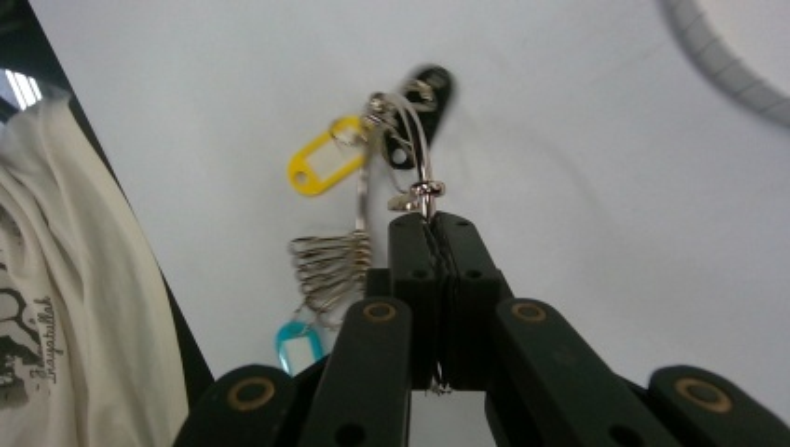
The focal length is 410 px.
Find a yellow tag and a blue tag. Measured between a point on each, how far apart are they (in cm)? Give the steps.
Yellow tag: at (330, 157), depth ≈ 19.2 cm
Blue tag: at (300, 351), depth ≈ 18.5 cm
Difference across the image ≈ 9.1 cm
Depth difference = 19.2 − 18.5 = 0.7 cm
Distance = √(difference across the image² + depth difference²) = √(9.1² + 0.7²) = 9.1 cm
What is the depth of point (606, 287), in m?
0.162
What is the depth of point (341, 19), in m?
0.190
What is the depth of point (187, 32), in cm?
21.5
